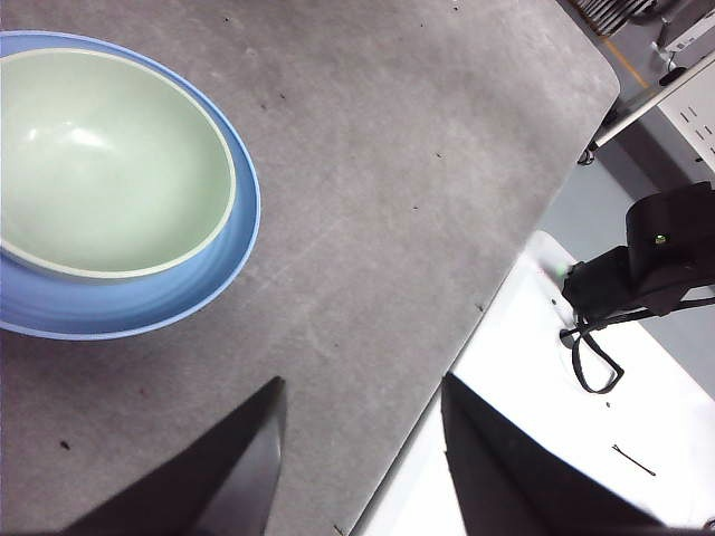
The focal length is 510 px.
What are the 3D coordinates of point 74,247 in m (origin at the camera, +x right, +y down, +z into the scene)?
(-0.153, -0.011, 0.268)

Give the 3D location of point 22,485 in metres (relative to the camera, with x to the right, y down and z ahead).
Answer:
(-0.162, 0.102, 0.239)

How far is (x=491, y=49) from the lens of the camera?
0.65m

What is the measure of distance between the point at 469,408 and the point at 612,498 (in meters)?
0.03

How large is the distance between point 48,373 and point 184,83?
183 millimetres

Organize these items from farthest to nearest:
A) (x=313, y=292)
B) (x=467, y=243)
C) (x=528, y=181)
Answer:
1. (x=528, y=181)
2. (x=467, y=243)
3. (x=313, y=292)

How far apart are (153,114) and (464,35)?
459mm

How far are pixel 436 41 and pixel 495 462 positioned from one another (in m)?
0.59

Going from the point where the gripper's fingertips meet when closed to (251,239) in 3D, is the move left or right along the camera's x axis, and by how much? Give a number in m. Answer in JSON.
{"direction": "left", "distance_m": 0.067}

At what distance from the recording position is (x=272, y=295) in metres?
0.35

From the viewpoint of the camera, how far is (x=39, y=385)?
0.850ft

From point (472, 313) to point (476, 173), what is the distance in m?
0.16

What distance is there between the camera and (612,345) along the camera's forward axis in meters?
0.52

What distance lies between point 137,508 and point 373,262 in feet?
1.11

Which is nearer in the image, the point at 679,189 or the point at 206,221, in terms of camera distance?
the point at 206,221

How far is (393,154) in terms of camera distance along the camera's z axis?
1.544 feet

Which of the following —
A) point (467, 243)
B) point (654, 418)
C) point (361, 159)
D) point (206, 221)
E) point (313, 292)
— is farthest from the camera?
point (654, 418)

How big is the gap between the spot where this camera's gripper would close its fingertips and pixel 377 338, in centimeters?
25.6

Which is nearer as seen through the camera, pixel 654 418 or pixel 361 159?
pixel 361 159

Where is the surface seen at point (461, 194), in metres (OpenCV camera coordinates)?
(0.094, -0.073, 0.499)

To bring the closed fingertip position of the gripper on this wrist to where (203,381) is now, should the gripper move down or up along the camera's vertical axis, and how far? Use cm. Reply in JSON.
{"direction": "down", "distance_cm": 3.7}

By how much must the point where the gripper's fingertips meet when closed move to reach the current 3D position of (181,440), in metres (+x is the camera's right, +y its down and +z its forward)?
(-0.103, 0.066, 0.159)

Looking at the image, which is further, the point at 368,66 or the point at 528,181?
the point at 528,181

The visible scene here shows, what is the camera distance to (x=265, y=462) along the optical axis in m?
0.10

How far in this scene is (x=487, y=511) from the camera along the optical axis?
0.09 meters

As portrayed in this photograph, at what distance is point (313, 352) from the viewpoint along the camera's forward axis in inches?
13.64

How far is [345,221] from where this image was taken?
0.41 m
